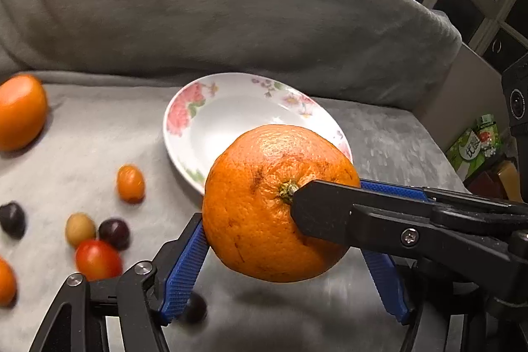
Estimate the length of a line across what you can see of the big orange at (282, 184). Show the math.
Physical span ≈ 6.5 cm
Opposite edges: (264, 280), (294, 125)
Span in the image = √((294 - 264)² + (280 - 125)²) = 158 px
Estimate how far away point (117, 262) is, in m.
0.12
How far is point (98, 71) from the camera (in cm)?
23.2
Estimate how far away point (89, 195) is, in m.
0.15
